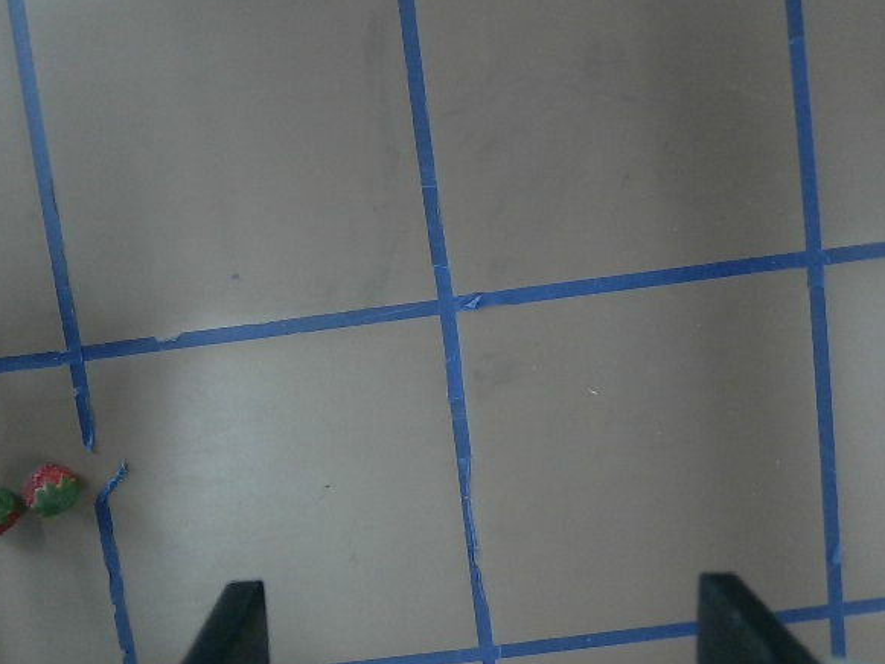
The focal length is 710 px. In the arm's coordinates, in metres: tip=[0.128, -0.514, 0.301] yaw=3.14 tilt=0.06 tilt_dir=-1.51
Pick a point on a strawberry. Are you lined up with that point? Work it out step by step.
Strawberry: at (51, 489)
Spot straight below the gripper: (450, 408)
Error right in the image ≈ -0.249 m
Error up in the image ≈ -0.041 m
Image right, in the arm's axes = (cos(yaw), sin(yaw)) = (cos(3.14), sin(3.14)) = (-1.000, 0.002)
Image up, in the arm's axes = (-sin(yaw), cos(yaw)) = (-0.002, -1.000)
Move = error right × image right + error up × image up = -0.249 × (-1.000, 0.002) + (-0.041) × (-0.002, -1.000) = (0.249, 0.041) m
Target = tip + move = (0.128, -0.514) + (0.249, 0.041) = (0.377, -0.473) m
Length of the move = √(0.249² + 0.041²) = 0.252 m
Lined up (within 0.02 m)? 0.252 ≥ 0.02, so no
